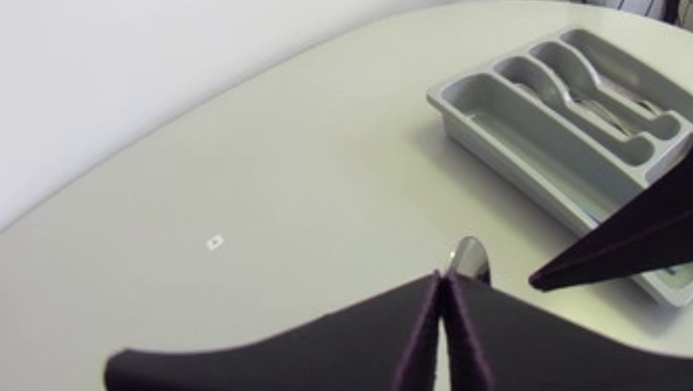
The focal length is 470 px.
- How much distance separates the camera from the surface at [203, 281]?
- I'd estimate 47.1 centimeters.
- What's the spatial distance between the surface at [324, 172] and the surface at [226, 19]?
- Close to 30.4 centimeters.
- Looking at this photo, what's the depth of the surface at [673, 197]?
- Its depth is about 11.5 centimeters.
